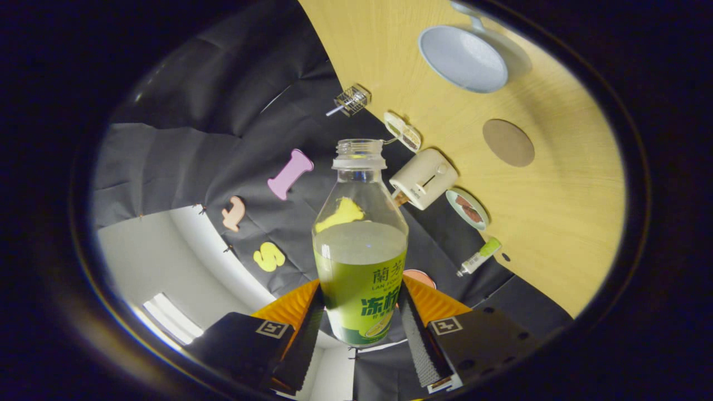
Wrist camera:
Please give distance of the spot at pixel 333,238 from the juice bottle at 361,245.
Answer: 1.6 cm
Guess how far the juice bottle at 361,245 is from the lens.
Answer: 9.3 cm
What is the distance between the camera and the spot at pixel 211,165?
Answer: 86.4 cm
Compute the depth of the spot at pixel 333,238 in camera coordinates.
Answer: 9.6 cm
